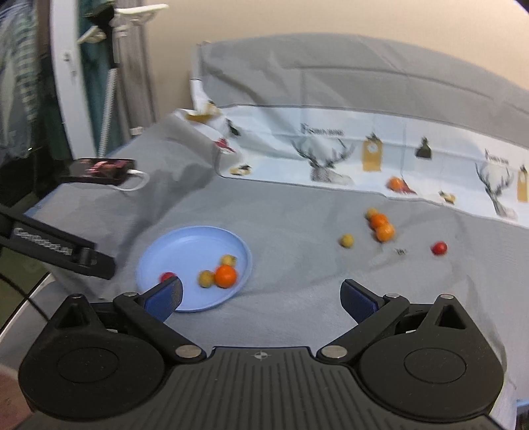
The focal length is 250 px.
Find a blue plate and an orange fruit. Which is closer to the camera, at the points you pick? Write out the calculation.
Blue plate: at (186, 251), depth ≈ 44.3 cm
Orange fruit: at (224, 274), depth ≈ 37.4 cm
Depths: 37.4 < 44.3
Closer to the camera: orange fruit
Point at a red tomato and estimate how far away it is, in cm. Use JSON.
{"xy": [439, 248], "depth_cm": 40.7}
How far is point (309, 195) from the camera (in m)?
0.60
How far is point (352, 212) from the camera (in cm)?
53.9
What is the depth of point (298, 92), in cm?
64.7
